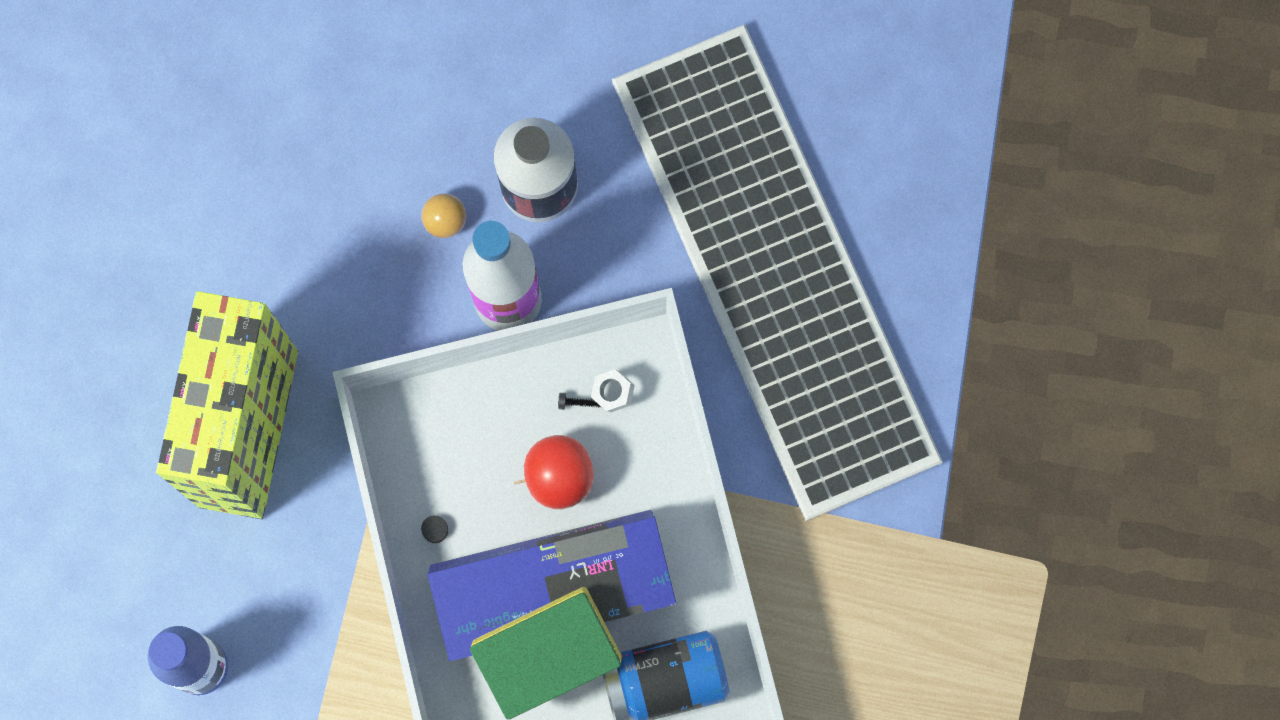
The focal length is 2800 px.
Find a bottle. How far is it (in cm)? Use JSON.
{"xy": [536, 169], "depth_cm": 238.3}
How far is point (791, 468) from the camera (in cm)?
243.7
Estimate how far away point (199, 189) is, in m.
2.508
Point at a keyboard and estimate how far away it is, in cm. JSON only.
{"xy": [776, 273], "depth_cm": 247.1}
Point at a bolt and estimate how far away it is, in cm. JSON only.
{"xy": [575, 402], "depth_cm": 245.2}
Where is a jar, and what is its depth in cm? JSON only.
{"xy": [667, 678], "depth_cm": 235.3}
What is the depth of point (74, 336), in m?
2.484
